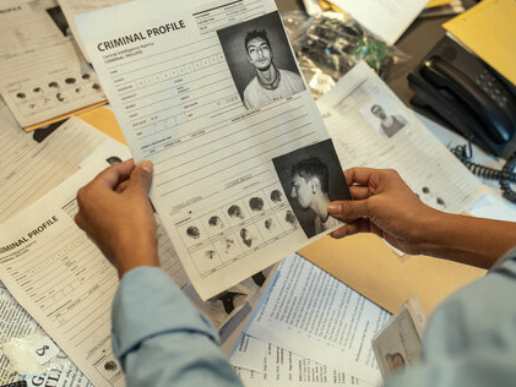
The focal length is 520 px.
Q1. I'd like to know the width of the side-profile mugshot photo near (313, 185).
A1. 6.7 cm

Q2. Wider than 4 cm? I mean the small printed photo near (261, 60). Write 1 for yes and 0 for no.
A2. 1

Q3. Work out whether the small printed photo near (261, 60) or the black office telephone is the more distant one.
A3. the black office telephone

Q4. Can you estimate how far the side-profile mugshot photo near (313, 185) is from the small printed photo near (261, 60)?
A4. 14.4 cm

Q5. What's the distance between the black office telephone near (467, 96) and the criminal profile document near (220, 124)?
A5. 36.9 cm

